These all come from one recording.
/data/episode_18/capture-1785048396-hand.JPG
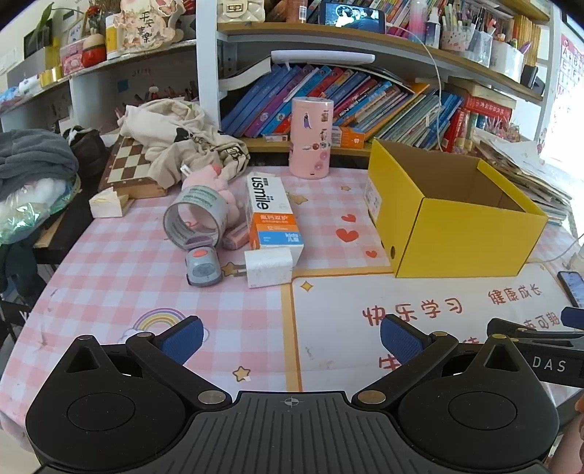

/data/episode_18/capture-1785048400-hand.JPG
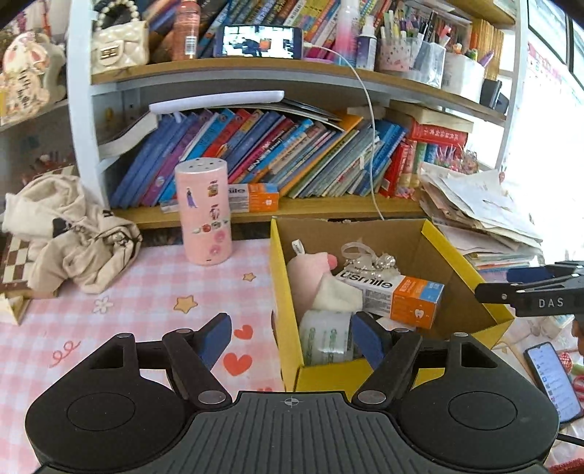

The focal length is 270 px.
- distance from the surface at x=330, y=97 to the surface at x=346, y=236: 415mm
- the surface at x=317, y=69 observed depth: 383mm
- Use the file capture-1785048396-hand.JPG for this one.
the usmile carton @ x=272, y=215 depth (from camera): 343mm
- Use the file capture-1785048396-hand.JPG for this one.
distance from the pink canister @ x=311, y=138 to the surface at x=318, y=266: 278mm
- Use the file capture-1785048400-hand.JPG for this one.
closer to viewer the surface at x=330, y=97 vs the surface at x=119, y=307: the surface at x=119, y=307
